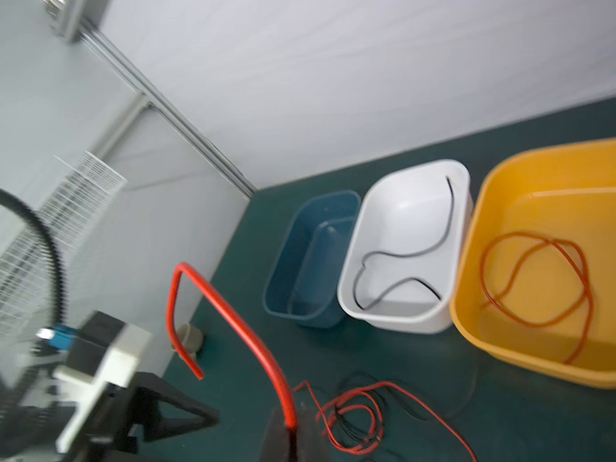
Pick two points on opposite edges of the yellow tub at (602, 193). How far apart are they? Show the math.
True size ≈ 24.7 cm
Edges: (563, 379), (576, 143)
Apparent size = √((576 - 563)² + (379 - 143)²) = 236 px
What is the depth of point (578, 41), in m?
0.402
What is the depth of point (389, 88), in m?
0.554
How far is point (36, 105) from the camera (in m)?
0.647
